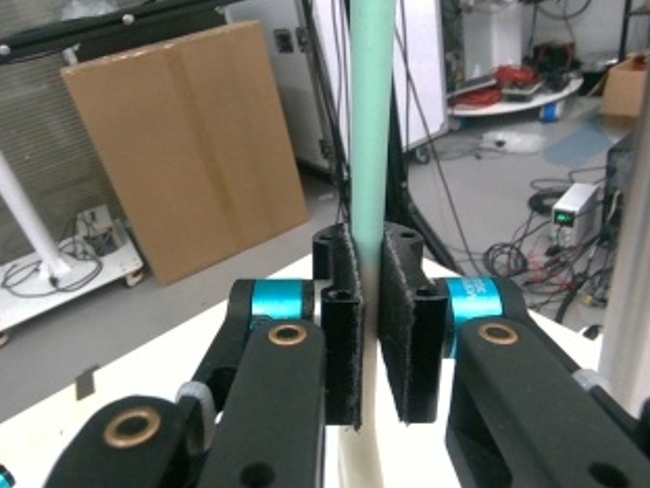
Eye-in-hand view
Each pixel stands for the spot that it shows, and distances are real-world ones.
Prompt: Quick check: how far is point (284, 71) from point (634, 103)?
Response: 170 centimetres

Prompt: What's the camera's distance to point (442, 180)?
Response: 223 centimetres

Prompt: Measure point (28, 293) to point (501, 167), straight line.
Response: 225 centimetres

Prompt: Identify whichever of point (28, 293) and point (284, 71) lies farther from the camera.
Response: point (284, 71)

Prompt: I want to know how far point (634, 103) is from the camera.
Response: 217 centimetres

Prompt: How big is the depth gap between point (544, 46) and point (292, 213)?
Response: 70 centimetres

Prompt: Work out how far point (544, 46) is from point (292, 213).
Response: 200 centimetres

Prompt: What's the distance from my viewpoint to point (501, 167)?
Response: 224 centimetres

